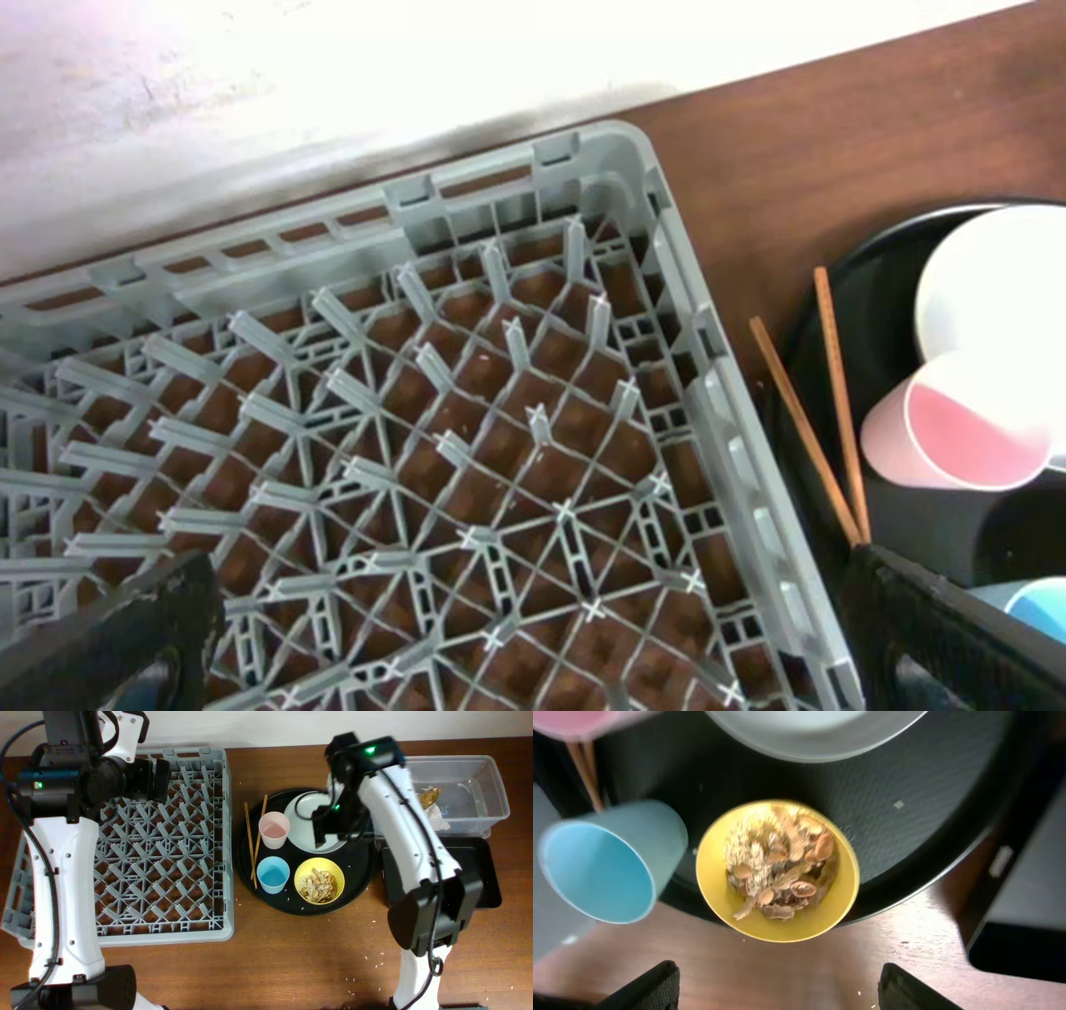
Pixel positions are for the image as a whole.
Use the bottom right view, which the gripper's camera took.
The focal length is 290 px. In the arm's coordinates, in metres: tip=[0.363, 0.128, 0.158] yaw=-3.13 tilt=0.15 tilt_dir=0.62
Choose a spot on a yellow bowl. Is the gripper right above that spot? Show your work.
Yellow bowl: at (793, 928)
Where the gripper would land: (801, 823)
Error right in the picture ≈ -0.002 m
Error up in the picture ≈ -0.085 m
Picture right, in the arm's axes = (cos(yaw), sin(yaw)) = (cos(-3.13), sin(-3.13)) = (-1.000, -0.012)
Picture up, in the arm's axes = (-sin(yaw), cos(yaw)) = (0.012, -1.000)
Move = error right × picture right + error up × picture up = -0.002 × (-1.000, -0.012) + (-0.085) × (0.012, -1.000) = (0.001, 0.085) m
New position = tip + move = (0.363, 0.128) + (0.001, 0.085) = (0.364, 0.213) m
Distance to move = √(0.001² + 0.085²) = 0.085 m
Lined up (within 0.02 m)? 0.085 ≥ 0.02, so no
